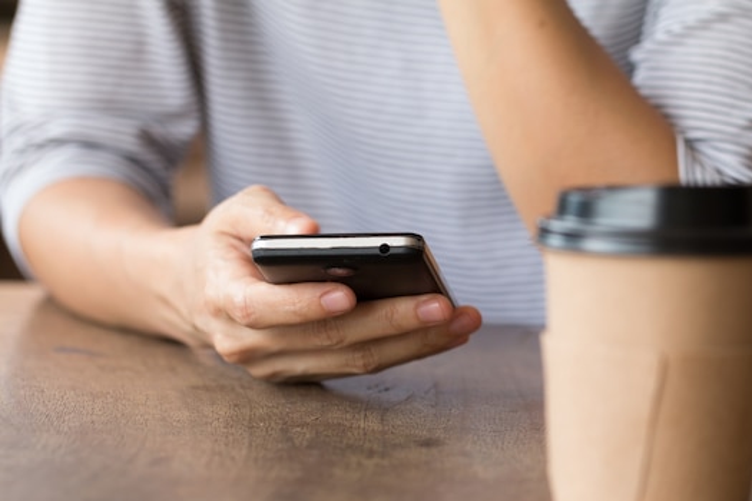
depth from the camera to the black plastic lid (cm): 63.4
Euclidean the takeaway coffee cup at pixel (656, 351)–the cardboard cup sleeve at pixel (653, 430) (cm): 2.9
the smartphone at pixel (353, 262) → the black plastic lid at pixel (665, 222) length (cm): 21.9
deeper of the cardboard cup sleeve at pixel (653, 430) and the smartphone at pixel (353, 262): smartphone
